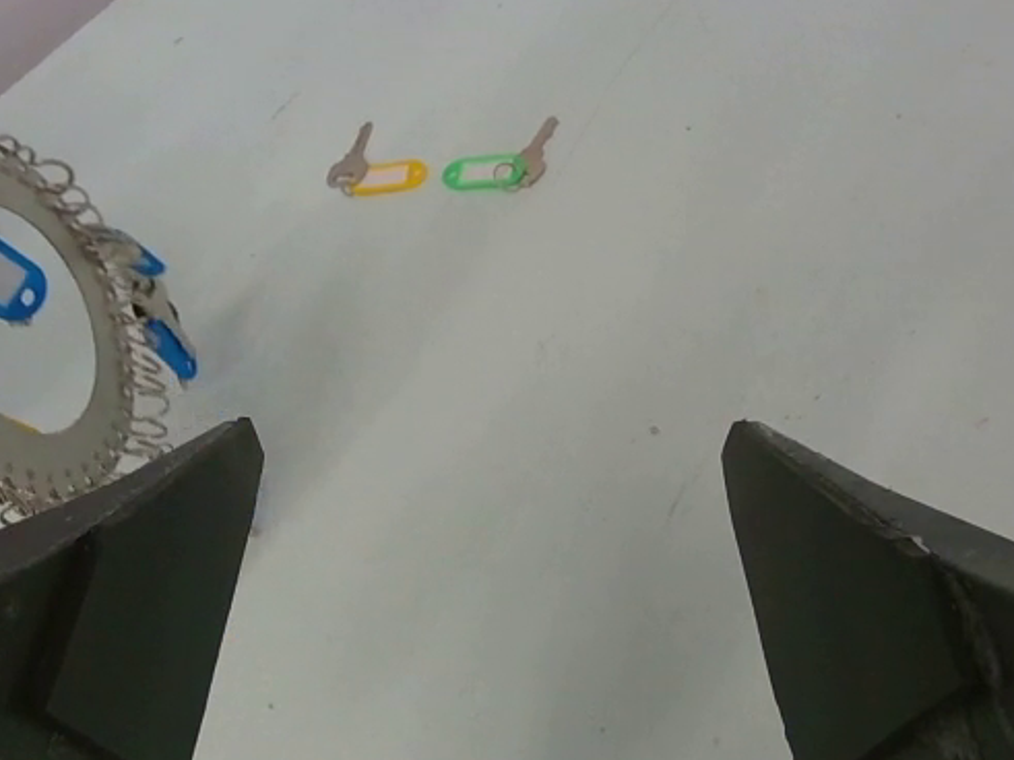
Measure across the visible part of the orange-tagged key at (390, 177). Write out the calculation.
Actual span ~ 3.9 cm
Endpoints: (363, 181), (426, 173)
Span in pixels = sqrt((426 - 363)**2 + (181 - 173)**2) = 64 px
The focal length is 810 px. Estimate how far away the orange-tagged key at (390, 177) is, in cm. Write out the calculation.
Depth = focal length * actual span / span in pixels = 810 * 3.9 / 64 = 49.4 cm
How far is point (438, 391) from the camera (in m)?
0.40
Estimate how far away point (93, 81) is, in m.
0.60
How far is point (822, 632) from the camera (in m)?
0.11
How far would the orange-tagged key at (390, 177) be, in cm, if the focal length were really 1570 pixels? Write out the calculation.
Depth = focal length * actual span / span in pixels = 1570 * 3.9 / 64 = 95.7 cm
